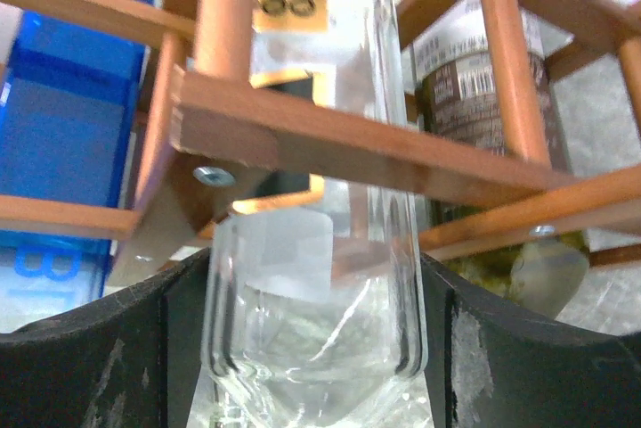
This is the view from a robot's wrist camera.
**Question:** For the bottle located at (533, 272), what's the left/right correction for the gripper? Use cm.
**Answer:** Right 9.7 centimetres.

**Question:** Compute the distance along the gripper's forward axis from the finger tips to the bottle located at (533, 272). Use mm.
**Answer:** 9 millimetres.

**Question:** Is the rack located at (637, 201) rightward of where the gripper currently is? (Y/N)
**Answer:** Y.

